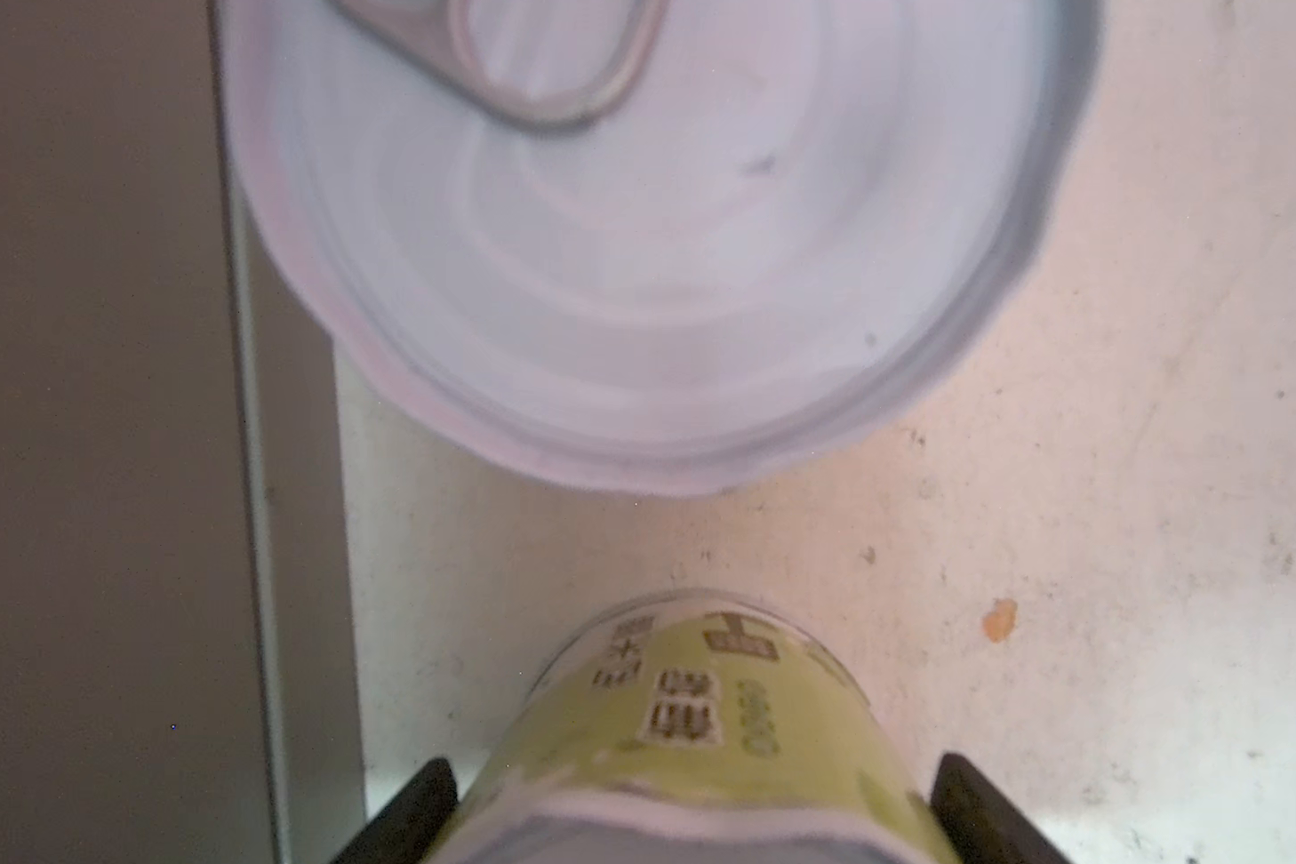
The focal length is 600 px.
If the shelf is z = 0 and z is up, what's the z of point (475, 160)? about 2.3 inches
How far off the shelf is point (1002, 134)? about 2.3 inches
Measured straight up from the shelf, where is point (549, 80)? about 2.3 inches
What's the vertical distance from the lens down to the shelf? about 4.4 inches
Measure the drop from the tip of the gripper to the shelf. about 0.8 inches
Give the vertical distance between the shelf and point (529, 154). about 2.3 inches
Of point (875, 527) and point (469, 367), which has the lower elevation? point (875, 527)
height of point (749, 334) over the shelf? about 2.3 inches
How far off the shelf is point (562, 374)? about 2.3 inches
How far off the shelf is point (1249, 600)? about 0.0 inches
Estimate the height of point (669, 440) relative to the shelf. about 2.3 inches
